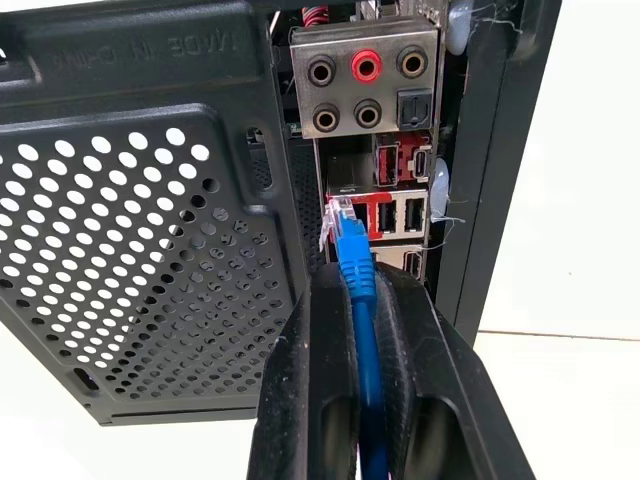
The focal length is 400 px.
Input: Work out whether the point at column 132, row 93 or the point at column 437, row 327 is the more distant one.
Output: the point at column 132, row 93
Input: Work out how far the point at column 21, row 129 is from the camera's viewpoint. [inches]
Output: 4.1 inches
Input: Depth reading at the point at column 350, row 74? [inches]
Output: 4.0 inches
